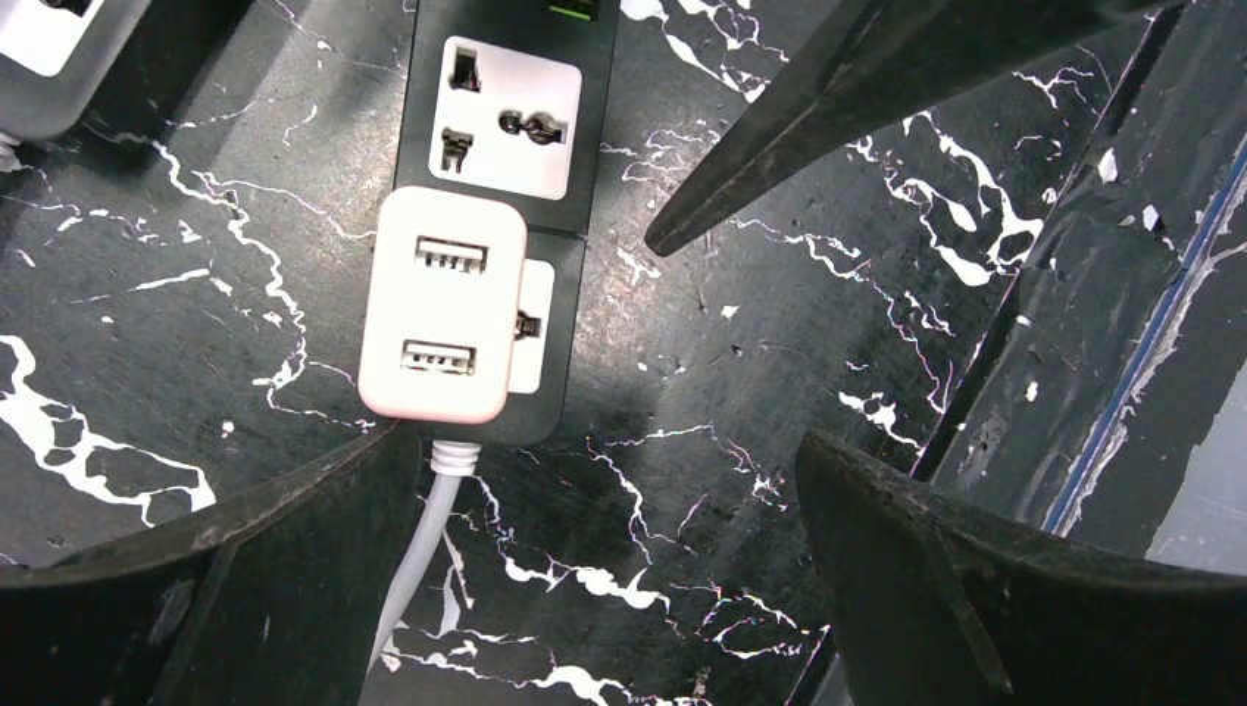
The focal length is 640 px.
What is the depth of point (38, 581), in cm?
5.2
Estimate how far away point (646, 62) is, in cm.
19.4
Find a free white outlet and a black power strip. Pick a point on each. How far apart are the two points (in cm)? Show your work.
Free white outlet: at (508, 94), depth ~ 15.4 cm
Black power strip: at (561, 30), depth ~ 15.7 cm
Difference in the image plane ~ 2.1 cm
Depth difference = 15.7 - 15.4 = 0.3 cm
Straight-line distance = sqrt(difference in the image plane**2 + depth difference**2) = sqrt(2.1**2 + 0.3**2) = 2.1 cm
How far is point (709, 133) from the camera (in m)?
0.201
